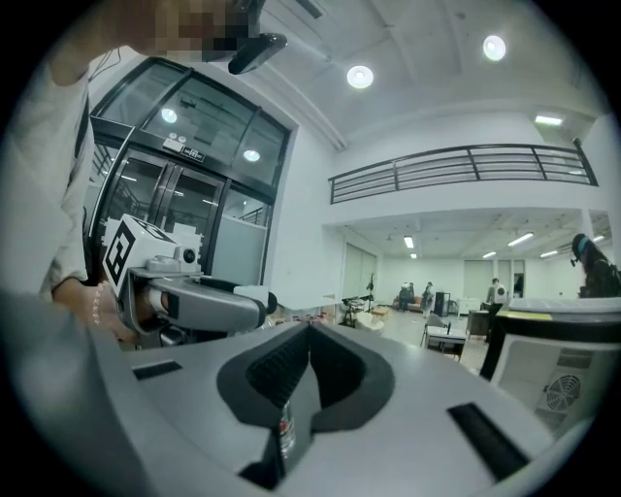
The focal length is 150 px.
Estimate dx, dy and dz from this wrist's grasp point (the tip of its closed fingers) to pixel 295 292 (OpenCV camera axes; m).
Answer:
(-0.327, 0.766, 2.649)

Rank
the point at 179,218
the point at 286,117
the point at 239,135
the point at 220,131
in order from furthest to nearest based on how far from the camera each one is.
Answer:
the point at 286,117 → the point at 239,135 → the point at 220,131 → the point at 179,218

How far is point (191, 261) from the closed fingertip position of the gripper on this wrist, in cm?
14.8

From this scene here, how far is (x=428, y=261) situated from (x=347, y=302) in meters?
4.20

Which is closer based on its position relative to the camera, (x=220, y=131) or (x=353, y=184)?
(x=220, y=131)

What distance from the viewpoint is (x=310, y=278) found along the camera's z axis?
10.160 ft

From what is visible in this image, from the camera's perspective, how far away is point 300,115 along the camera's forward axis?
2.80m

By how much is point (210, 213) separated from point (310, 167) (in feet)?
7.61

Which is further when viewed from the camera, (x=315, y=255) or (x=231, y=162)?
(x=315, y=255)

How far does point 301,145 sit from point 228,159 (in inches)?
65.41

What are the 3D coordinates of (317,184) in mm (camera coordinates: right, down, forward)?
(119, -1540, 3261)

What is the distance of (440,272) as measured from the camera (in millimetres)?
4973

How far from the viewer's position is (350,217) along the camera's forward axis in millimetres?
2866

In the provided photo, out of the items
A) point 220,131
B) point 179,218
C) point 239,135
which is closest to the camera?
point 179,218

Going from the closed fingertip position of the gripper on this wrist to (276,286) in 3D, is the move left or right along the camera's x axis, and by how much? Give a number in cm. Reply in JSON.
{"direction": "left", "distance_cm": 62.3}

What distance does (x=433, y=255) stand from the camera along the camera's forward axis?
526.2 centimetres

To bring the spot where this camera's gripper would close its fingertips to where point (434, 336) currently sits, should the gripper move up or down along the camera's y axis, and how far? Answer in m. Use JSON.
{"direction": "down", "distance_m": 1.234}

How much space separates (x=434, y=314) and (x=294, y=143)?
4968 millimetres

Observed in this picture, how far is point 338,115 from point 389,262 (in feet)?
19.84

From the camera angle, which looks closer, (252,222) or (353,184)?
(252,222)

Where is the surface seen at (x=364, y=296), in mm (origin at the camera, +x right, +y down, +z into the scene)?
(2127, 1903, 5696)

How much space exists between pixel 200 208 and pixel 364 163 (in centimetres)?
346.5

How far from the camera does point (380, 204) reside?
2501 millimetres

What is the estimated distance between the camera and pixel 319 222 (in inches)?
130.21

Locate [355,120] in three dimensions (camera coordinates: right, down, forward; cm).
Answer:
(105.7, -319.7, 283.2)

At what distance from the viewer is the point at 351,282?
4811 millimetres

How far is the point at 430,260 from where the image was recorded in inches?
209.40
